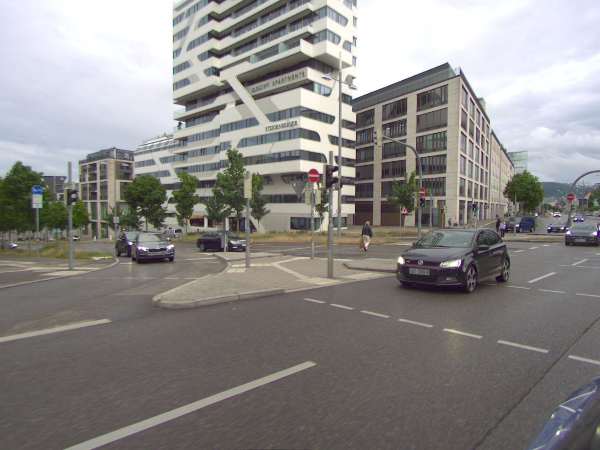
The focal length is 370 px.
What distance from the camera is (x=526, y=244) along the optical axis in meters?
24.1

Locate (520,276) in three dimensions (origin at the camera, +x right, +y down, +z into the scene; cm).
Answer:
(611, 138, 1088)

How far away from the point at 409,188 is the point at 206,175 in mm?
40123

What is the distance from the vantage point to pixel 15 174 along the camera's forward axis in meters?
33.1

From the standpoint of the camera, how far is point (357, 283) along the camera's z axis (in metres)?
9.30

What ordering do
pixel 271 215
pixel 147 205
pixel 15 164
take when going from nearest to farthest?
pixel 15 164, pixel 147 205, pixel 271 215

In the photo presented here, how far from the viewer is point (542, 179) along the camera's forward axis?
65.0 meters

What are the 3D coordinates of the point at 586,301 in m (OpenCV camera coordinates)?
(5.48, 1.41, 7.60)

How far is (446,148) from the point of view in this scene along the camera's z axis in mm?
59446

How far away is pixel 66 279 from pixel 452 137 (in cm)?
5861

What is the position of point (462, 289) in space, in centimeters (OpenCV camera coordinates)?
(361, 138, 863)

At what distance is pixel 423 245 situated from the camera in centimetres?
914

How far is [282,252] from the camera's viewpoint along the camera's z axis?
1896cm

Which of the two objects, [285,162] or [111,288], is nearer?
[111,288]

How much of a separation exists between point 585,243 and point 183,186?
3675 centimetres

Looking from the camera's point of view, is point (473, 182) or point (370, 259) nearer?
point (370, 259)

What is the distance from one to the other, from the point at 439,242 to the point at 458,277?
8.06ft

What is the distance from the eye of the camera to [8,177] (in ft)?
107

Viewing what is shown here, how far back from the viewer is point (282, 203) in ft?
198

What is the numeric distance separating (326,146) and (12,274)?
50.8 metres

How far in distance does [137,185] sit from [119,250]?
25894 millimetres

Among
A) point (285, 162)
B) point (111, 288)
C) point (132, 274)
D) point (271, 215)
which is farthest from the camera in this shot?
point (271, 215)

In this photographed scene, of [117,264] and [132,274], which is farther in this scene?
[117,264]
